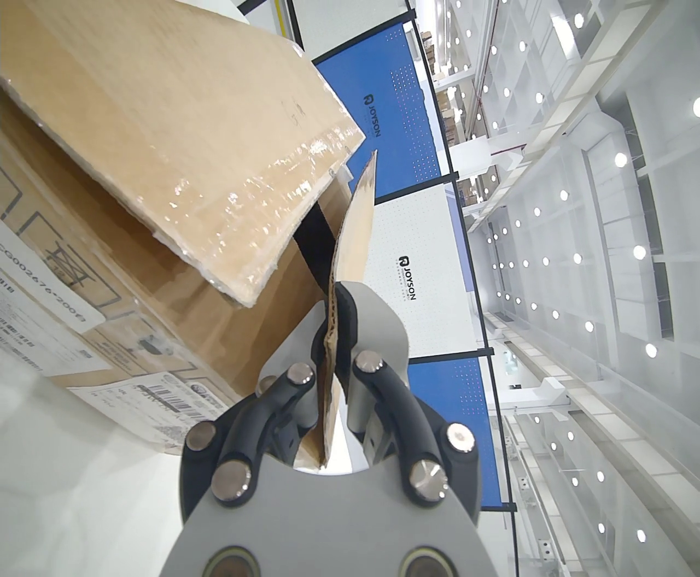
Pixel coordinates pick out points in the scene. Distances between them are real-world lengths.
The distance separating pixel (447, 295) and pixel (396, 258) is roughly 1.8 ft.
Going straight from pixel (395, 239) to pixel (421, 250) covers 0.9 ft.
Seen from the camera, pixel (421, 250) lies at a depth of 7.7 ft.
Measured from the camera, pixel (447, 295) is 7.5 ft away.
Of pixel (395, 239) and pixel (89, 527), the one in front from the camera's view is pixel (89, 527).
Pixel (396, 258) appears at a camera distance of 8.0 ft.
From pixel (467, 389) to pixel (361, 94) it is 9.2 ft.
